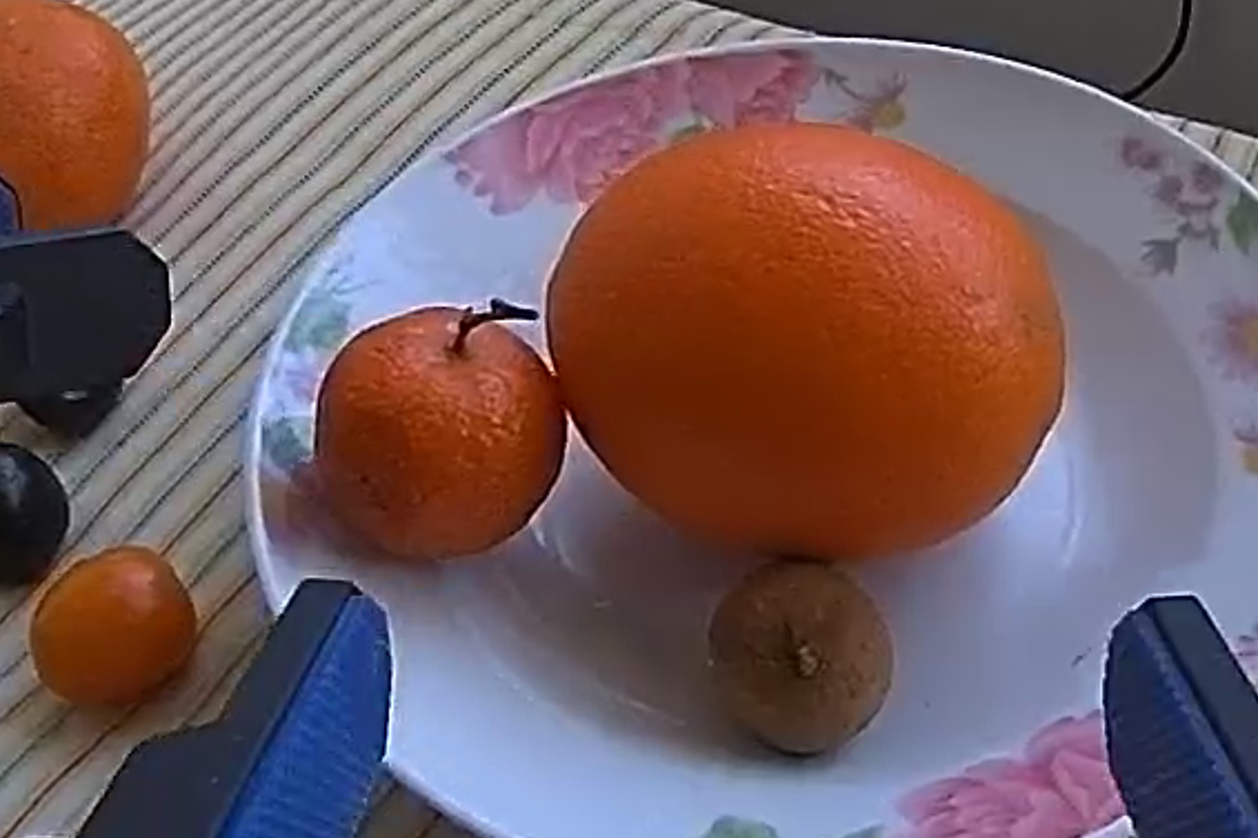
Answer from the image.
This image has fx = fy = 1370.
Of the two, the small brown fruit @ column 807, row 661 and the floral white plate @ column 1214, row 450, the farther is the floral white plate.
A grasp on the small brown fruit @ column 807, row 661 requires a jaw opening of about 2.6 cm.
